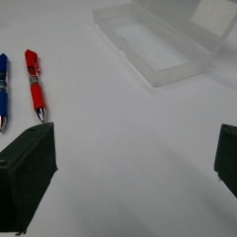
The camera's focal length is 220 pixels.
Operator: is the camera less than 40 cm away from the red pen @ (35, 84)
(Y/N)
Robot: Y
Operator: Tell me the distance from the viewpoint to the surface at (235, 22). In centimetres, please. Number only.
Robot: 21.8
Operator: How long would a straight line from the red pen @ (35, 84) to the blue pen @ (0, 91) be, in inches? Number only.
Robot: 1.4
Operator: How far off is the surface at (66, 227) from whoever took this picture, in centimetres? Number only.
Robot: 13.4
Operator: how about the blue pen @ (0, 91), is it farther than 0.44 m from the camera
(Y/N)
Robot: N
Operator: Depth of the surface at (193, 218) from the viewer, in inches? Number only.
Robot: 5.3
